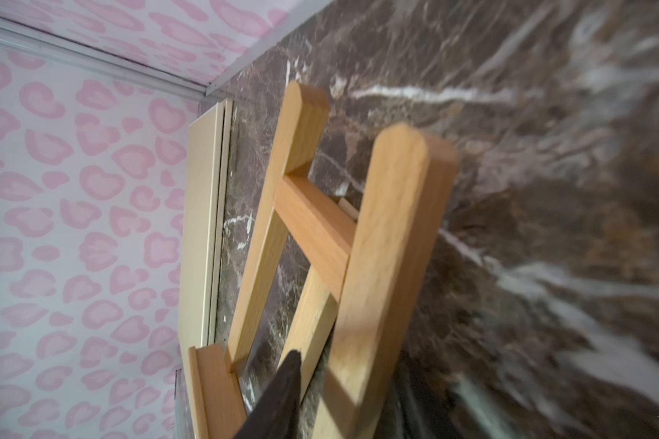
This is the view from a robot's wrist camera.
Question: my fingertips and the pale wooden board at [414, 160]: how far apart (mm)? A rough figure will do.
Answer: Roughly 76 mm.

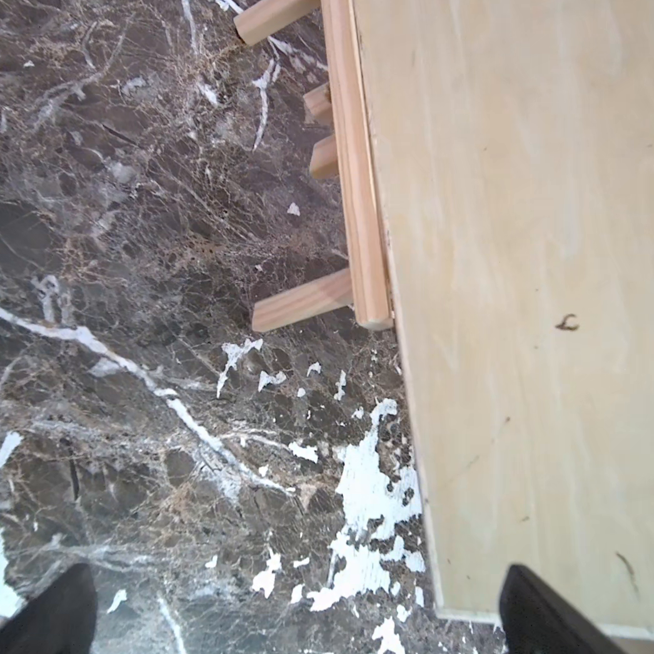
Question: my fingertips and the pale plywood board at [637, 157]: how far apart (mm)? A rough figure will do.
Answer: Roughly 167 mm.

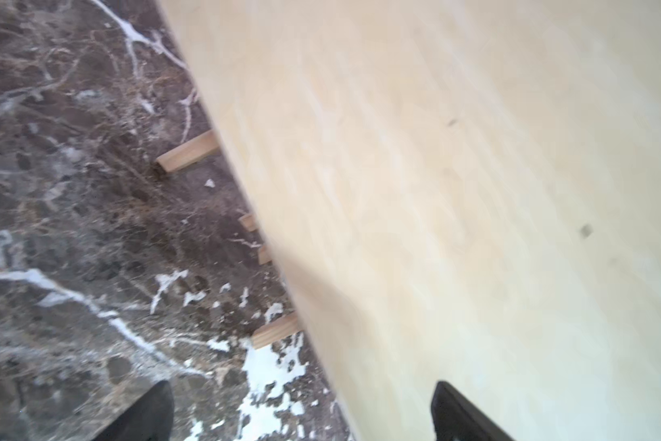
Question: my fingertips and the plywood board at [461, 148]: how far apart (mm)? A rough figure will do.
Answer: Roughly 121 mm.

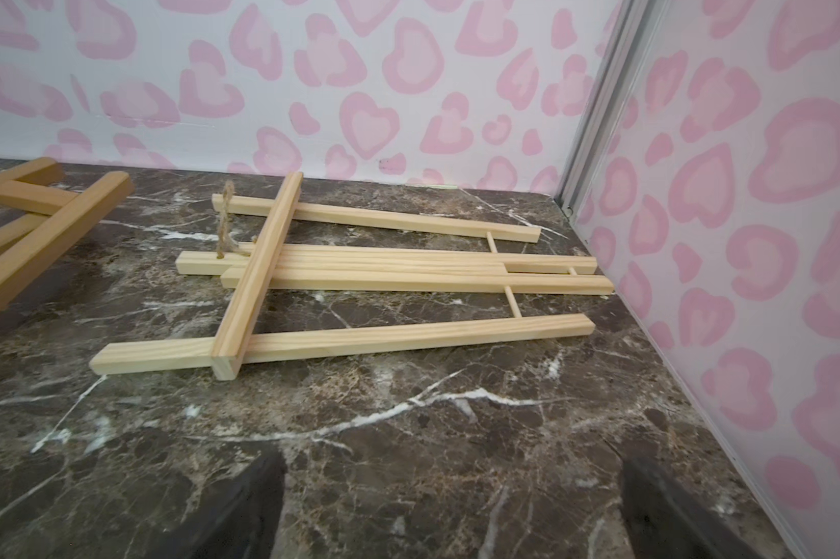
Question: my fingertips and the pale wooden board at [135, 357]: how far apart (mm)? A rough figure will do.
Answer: Roughly 224 mm.

